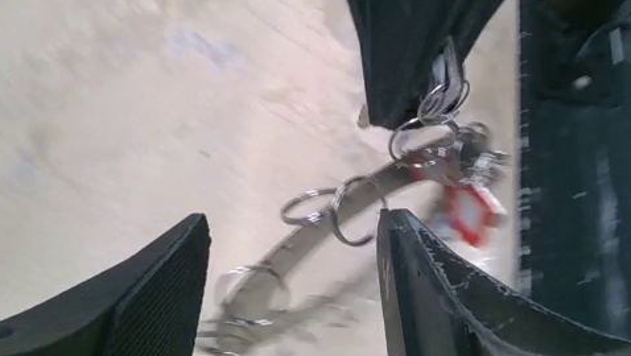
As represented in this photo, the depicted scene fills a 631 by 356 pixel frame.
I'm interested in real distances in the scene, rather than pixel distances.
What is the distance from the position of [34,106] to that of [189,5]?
5.89 inches

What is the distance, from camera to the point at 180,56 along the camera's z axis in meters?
0.457

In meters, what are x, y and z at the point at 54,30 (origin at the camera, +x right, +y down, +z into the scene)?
(-0.214, -0.121, 0.460)

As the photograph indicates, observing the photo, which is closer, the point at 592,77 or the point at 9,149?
the point at 9,149

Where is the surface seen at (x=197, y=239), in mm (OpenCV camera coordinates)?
(-28, 14, 135)

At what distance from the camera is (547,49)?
1.571 feet

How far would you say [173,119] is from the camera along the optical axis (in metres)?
0.429

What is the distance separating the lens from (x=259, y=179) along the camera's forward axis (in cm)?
41.2

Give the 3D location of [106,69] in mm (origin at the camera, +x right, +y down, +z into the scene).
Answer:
(-165, -86, 446)

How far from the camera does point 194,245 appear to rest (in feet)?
0.437

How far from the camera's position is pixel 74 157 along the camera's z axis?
0.409 meters

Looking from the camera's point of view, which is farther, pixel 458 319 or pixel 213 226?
pixel 213 226

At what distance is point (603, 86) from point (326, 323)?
11.96 inches

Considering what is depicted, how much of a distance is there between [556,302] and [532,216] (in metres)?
0.062

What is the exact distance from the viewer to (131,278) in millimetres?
99

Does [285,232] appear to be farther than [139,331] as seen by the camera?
Yes

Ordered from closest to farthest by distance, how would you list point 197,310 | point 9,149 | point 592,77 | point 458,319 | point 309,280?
point 458,319
point 197,310
point 309,280
point 9,149
point 592,77

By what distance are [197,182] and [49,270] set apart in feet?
0.357

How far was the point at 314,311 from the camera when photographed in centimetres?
37.2

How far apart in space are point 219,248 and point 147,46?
0.609 ft

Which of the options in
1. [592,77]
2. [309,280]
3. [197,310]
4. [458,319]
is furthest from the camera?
[592,77]

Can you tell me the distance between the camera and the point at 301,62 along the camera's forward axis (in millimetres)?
462

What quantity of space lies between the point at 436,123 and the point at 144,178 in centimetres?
28.0
